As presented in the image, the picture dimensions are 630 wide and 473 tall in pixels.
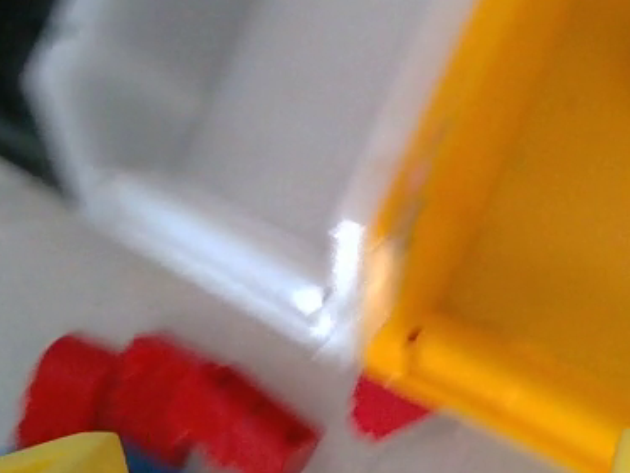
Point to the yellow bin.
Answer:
(498, 365)

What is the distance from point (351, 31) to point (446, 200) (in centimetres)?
10.7

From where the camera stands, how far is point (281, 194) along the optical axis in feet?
0.88

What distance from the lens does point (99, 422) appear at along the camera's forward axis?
0.908ft

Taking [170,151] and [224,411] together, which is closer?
[224,411]

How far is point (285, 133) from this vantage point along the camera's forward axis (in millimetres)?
269

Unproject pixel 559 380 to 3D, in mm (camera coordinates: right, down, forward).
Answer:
(68, 40, 182)

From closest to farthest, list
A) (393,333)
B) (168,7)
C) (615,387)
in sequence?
(393,333) < (615,387) < (168,7)

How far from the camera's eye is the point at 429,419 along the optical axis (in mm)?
241

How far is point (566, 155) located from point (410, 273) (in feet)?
0.27

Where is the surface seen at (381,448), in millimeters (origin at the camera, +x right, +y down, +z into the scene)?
(25, 78, 247)

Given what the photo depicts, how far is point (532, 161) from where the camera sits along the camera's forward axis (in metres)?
0.23

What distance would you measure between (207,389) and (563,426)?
0.12 meters

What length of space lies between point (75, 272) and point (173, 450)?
9.6cm

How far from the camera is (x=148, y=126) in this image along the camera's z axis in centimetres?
25.2

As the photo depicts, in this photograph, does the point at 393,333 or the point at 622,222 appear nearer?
the point at 393,333

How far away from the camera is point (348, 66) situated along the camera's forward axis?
26.1 centimetres

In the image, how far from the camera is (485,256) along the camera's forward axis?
231 millimetres
